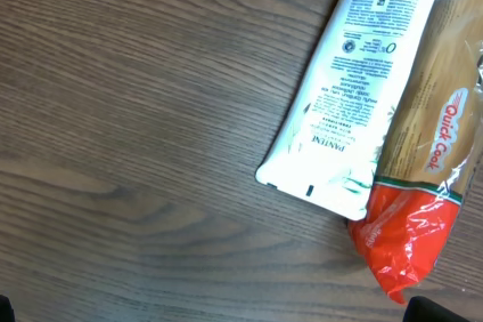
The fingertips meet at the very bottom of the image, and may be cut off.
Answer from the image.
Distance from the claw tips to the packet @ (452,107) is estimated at 0.199 m.
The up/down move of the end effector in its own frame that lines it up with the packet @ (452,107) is 0.021 m up.
